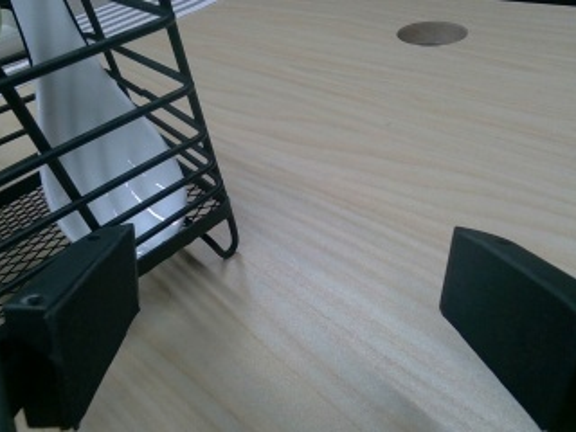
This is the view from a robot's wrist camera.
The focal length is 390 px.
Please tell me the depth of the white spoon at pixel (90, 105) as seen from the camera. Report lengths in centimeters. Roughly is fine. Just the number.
13

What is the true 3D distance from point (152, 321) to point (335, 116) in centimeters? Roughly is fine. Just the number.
15

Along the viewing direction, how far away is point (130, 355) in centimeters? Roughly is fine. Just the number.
13

